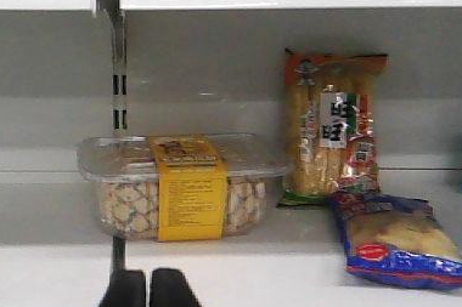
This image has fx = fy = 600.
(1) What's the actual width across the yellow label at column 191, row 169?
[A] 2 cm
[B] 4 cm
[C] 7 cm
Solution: C
